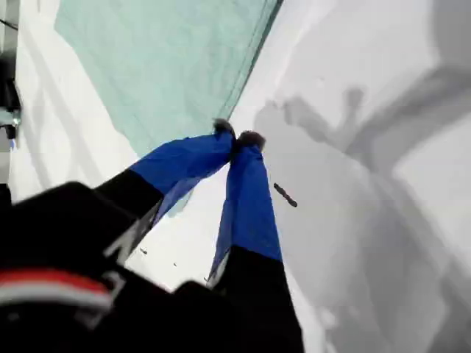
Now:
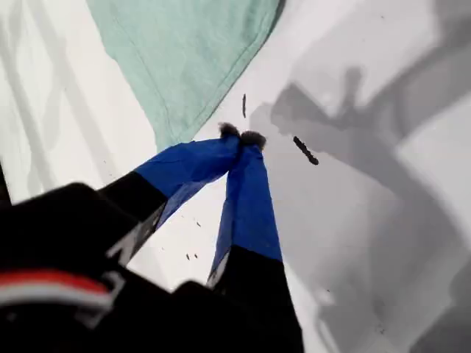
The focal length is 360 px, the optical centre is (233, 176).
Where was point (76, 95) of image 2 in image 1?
[90, 168]
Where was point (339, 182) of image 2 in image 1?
[316, 220]
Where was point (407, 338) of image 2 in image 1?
out of view
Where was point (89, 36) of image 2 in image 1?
[102, 116]
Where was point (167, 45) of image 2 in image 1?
[166, 117]
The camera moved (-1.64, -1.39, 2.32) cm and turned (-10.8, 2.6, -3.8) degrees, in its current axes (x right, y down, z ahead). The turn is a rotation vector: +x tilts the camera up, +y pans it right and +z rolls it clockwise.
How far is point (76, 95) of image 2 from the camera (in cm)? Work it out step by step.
In image 1: (90, 168)
Lens distortion: small
Without the rotation = (90, 168) rotated by (10.8, -2.6, 3.8) degrees = (70, 88)
Parallax in y = 88 - 95 = -7 px, too small to triangulate
Estimated depth ≈ 36.6 cm
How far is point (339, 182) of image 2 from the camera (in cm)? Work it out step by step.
In image 1: (316, 220)
Lens distortion: small
Without the rotation = (316, 220) rotated by (10.8, -2.6, 3.8) degrees = (298, 157)
Parallax in x = 298 - 339 = -41 px
Pixels from centre = 298 - 233 = 65 px
Depth = (focal length * move right - pixels from centre * move ahead) / parallax = (360 * (-1.64) - 65 * 2.32) / (-41) = (-590.4 - 150.8) / (-41) = -741.2 / (-41) = 18.1 cm
